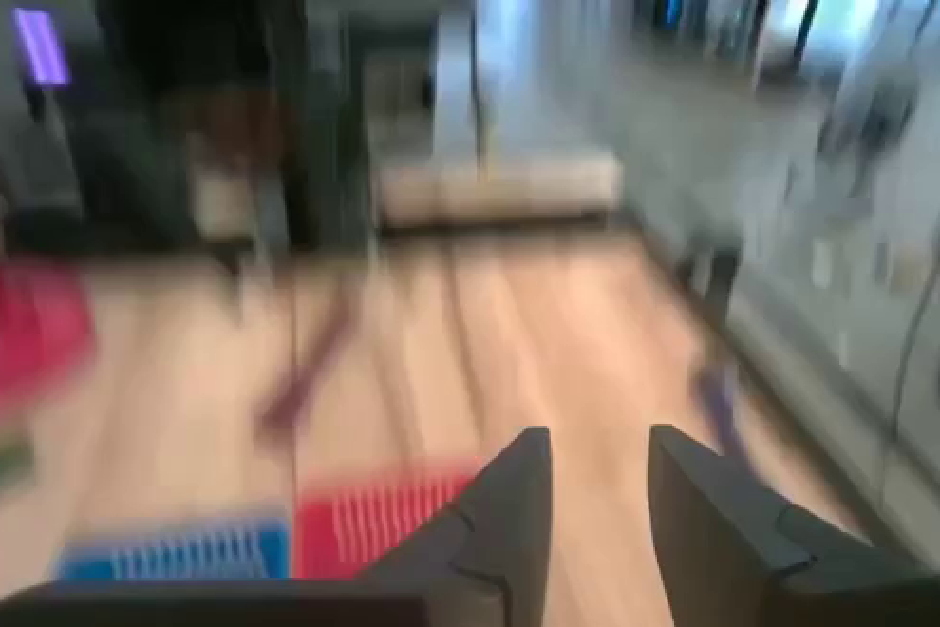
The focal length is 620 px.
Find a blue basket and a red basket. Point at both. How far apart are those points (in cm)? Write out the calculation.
Blue basket: at (228, 550), depth ≈ 33.9 cm
Red basket: at (357, 519), depth ≈ 36.3 cm
Gap in the image plane ≈ 6.6 cm
Depth gap = 36.3 - 33.9 = 2.4 cm
Distance = sqrt(gap in the image plane^2 + depth gap^2) = sqrt(6.6^2 + 2.4^2) = 7.0 cm
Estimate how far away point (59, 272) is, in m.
0.584
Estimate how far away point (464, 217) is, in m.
0.707
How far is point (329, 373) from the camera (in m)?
0.519
